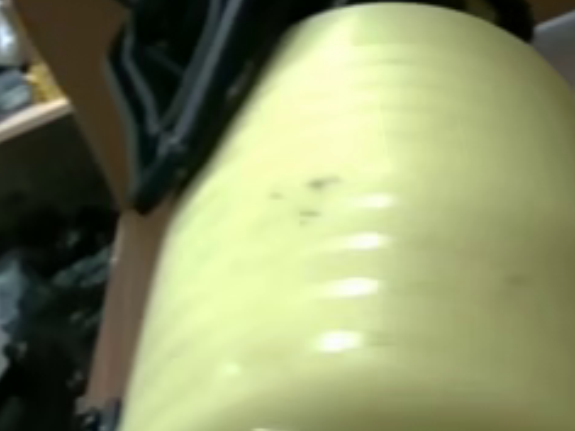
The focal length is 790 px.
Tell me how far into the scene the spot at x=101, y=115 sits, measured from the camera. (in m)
0.940m
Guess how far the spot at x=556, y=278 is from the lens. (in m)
0.083m
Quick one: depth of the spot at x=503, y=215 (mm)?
87mm
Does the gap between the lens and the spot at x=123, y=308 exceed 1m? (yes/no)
No
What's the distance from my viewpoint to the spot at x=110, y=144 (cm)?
95.8cm
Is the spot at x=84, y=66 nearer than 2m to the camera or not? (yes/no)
Yes
